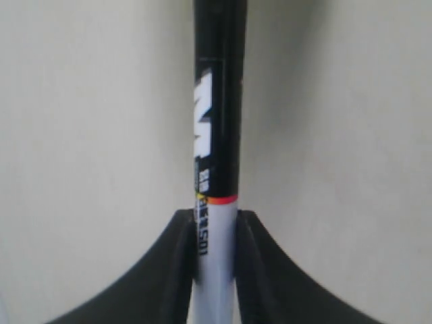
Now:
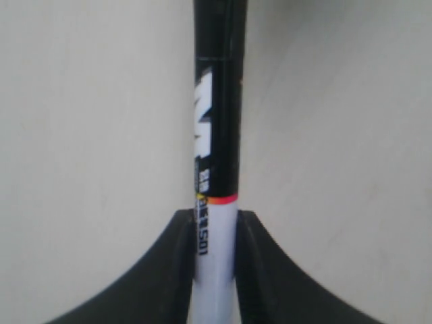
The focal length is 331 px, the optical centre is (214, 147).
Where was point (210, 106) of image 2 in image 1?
moved
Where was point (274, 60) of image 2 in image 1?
out of view
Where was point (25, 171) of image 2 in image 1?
[50, 168]
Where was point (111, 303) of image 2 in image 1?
on the gripper
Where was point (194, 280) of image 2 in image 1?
moved
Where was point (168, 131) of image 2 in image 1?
[146, 57]
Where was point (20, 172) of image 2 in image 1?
[47, 171]
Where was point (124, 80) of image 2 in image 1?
[99, 27]
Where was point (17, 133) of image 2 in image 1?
[36, 133]
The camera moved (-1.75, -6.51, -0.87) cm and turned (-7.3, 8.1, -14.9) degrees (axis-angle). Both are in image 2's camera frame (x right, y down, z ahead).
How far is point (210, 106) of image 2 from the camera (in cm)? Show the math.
Same point in image 1: it moved, so can't triangulate
Estimated depth ≈ 8.8 cm
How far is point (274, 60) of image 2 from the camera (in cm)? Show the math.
Same point in image 1: out of view, so can't triangulate
Estimated depth ≈ 12.1 cm
